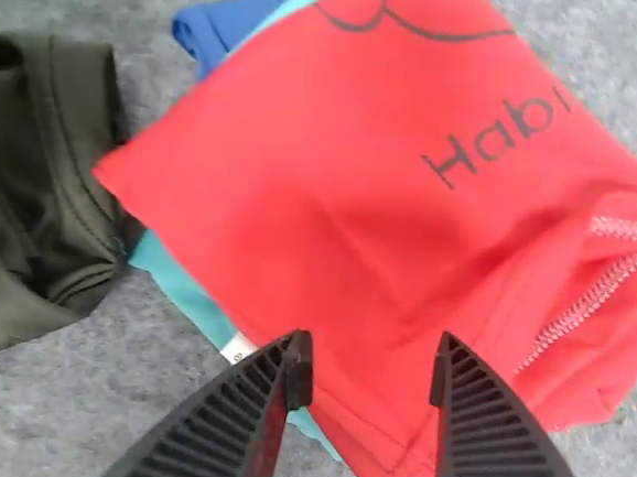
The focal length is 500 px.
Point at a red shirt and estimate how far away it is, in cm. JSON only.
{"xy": [368, 198], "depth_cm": 16.8}
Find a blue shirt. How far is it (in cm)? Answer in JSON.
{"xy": [214, 29], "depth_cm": 17.9}
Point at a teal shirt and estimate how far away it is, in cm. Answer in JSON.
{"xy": [171, 277], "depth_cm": 19.3}
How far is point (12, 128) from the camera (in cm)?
18.0
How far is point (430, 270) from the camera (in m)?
0.172
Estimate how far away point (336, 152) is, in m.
0.166
